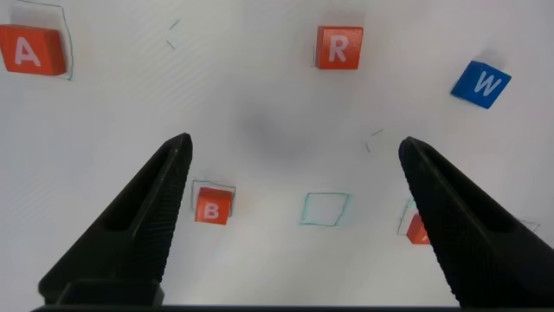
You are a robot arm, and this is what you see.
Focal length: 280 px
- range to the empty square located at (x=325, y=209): 11.1 inches
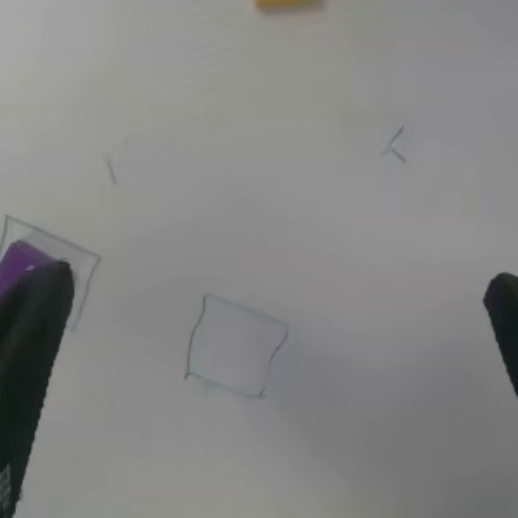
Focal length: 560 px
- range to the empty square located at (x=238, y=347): 12.4 inches
